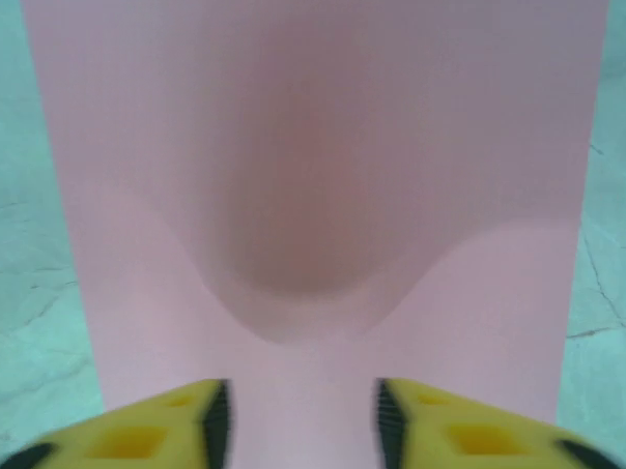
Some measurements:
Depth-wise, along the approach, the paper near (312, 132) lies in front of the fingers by 56 mm.
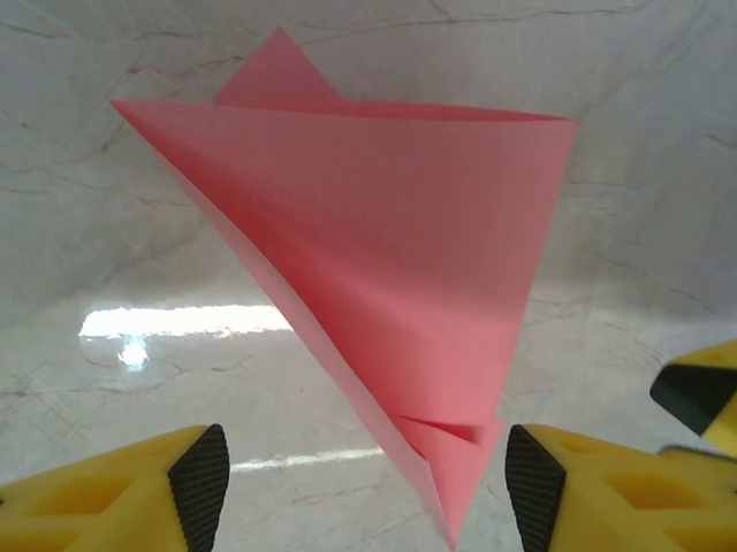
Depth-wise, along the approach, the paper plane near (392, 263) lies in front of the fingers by 57 mm.
